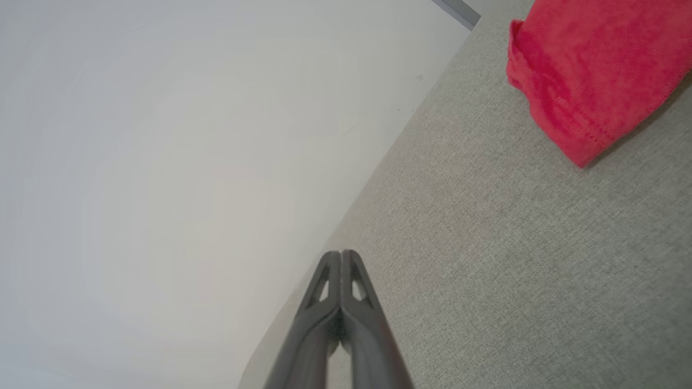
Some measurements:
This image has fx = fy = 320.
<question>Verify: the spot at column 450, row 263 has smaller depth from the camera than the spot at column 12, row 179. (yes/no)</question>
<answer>yes</answer>
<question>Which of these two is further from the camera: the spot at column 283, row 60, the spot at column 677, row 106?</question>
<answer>spot at column 283, row 60</answer>
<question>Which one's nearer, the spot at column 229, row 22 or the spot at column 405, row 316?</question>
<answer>spot at column 405, row 316</answer>
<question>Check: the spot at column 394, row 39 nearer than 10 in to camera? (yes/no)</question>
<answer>no</answer>
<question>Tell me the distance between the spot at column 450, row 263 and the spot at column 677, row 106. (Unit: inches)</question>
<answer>5.4</answer>
